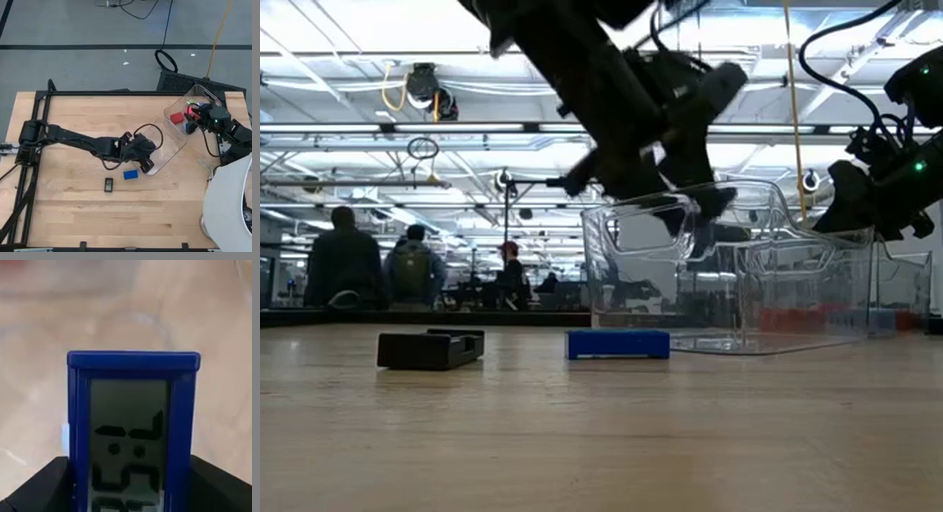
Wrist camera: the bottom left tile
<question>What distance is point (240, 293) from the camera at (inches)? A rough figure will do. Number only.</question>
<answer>12</answer>
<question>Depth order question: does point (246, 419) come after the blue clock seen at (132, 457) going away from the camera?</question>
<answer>Yes.</answer>
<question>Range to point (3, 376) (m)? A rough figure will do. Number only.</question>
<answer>0.24</answer>
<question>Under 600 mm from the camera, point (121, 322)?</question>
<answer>Yes.</answer>
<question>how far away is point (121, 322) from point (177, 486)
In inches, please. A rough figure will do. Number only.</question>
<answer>8</answer>
